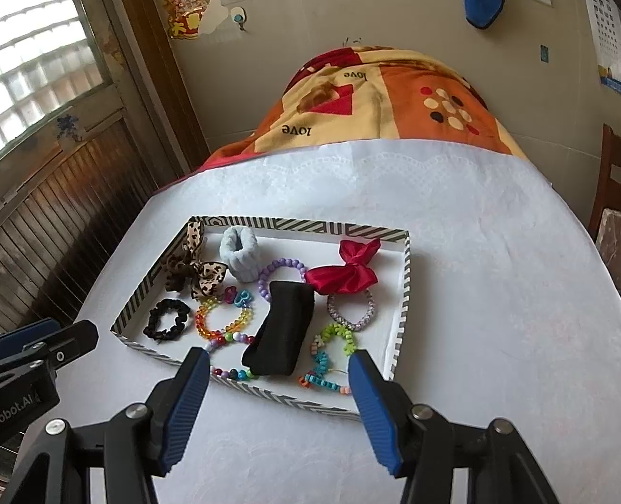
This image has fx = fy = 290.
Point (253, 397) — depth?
25.8 cm
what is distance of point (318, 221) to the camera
38.4 cm
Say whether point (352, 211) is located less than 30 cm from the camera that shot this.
No
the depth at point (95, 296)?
38.8 cm
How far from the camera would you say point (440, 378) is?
24.9 cm
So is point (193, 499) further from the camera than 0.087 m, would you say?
Yes
